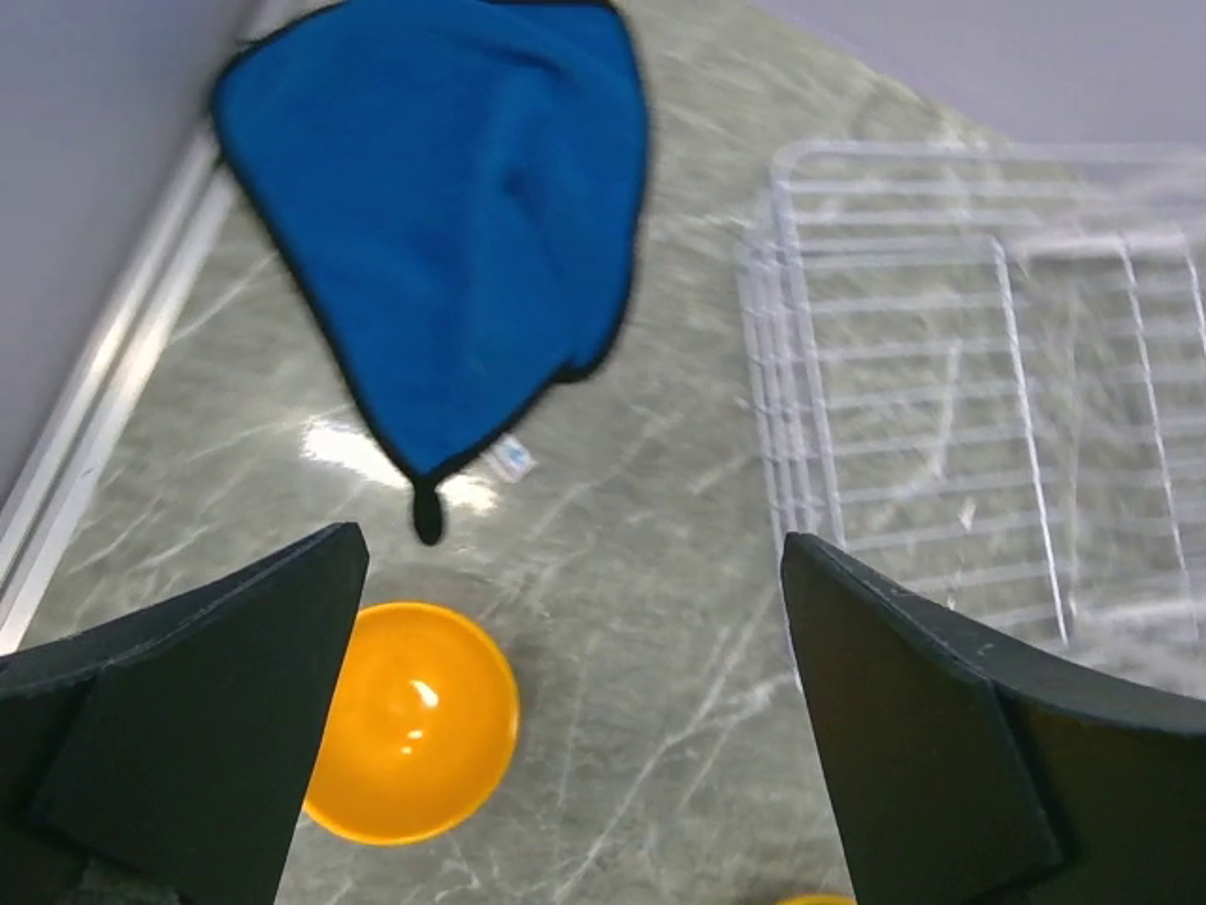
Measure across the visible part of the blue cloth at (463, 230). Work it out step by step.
True size ≈ 23.5 cm
Edge pixels: (311, 310), (649, 134)
Size in pixels = √((649 − 311)² + (310 − 134)²) = 381 px
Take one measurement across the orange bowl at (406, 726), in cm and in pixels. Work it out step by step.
True size ≈ 10.9 cm
Edge pixels: (391, 845), (455, 612)
Size in pixels = √((455 − 391)² + (845 − 612)²) = 242 px
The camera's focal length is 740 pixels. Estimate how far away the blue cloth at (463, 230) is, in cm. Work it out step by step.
Depth = focal length × true size / size in pixels = 740 × 23.5 / 381 = 45.6 cm
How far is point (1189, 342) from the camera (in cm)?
56.2
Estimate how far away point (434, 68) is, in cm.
44.2
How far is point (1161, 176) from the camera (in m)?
0.543
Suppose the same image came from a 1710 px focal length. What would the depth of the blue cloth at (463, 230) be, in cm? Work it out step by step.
Depth = focal length × true size / size in pixels = 1710 × 23.5 / 381 = 105.5 cm
